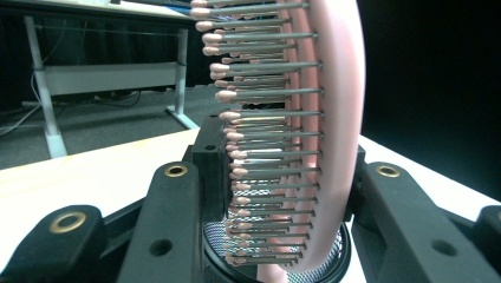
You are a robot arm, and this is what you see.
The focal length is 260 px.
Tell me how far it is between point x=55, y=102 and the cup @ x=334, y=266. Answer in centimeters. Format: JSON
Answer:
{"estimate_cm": 198.6}
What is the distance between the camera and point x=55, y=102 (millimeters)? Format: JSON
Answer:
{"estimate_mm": 1613}
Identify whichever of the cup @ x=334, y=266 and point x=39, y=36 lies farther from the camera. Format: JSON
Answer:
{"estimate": "point x=39, y=36"}
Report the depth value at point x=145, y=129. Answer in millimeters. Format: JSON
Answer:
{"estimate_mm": 1644}
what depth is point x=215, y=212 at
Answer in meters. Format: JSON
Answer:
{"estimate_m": 0.087}
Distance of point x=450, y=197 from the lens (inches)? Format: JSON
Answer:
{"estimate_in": 15.1}
